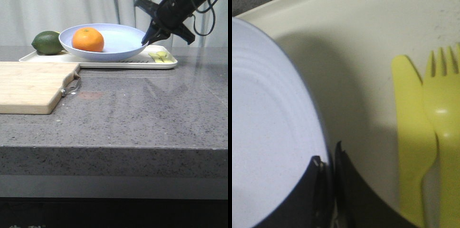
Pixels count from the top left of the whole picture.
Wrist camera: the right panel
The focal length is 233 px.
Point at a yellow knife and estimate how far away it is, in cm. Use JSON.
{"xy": [412, 137], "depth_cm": 13.9}
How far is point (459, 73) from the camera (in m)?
0.131
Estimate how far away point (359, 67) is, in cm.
17.6
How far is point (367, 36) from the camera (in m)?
0.180
